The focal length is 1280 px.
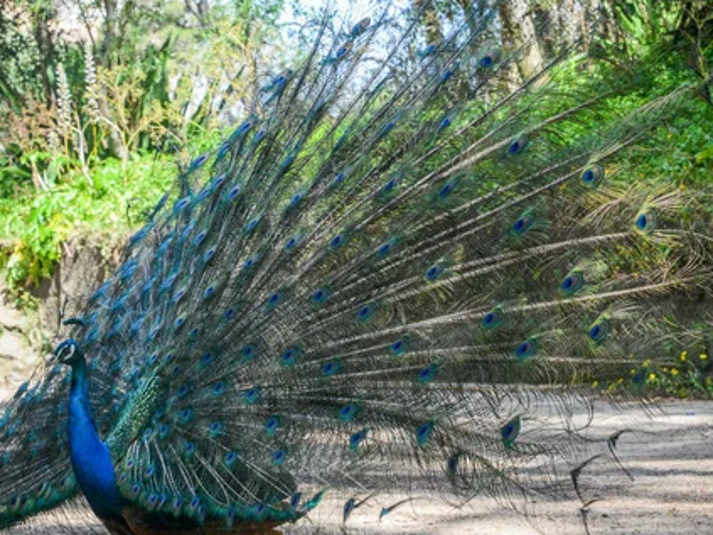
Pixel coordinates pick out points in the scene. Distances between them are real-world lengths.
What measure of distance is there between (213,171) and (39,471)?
1.54m

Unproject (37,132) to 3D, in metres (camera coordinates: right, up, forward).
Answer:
(-4.36, 1.84, 17.43)

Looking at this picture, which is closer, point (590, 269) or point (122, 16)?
point (590, 269)

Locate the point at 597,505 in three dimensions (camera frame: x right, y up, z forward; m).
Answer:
(1.37, -1.36, 7.34)

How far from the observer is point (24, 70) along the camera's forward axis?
80.6ft

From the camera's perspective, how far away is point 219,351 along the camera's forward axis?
196 inches

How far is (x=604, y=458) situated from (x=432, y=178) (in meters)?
4.46

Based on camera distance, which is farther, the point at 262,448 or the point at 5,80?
the point at 5,80

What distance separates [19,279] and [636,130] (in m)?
12.9

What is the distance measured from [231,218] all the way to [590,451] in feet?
15.2

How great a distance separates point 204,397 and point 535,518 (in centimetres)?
285

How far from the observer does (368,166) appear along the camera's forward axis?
5.44 metres

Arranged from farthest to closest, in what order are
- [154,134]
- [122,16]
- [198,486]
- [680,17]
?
[122,16] → [154,134] → [680,17] → [198,486]

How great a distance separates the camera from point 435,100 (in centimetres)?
542

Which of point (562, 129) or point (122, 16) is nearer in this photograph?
point (562, 129)

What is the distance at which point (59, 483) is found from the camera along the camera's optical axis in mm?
5009

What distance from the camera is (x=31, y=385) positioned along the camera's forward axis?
18.7 feet

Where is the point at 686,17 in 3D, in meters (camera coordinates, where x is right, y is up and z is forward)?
(3.93, 2.97, 15.42)

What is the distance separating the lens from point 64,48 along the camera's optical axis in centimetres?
2313

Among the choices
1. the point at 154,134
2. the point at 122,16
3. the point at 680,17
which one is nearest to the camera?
the point at 680,17

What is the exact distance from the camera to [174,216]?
19.1 feet

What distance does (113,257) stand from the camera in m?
15.6

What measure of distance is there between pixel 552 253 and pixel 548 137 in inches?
19.6
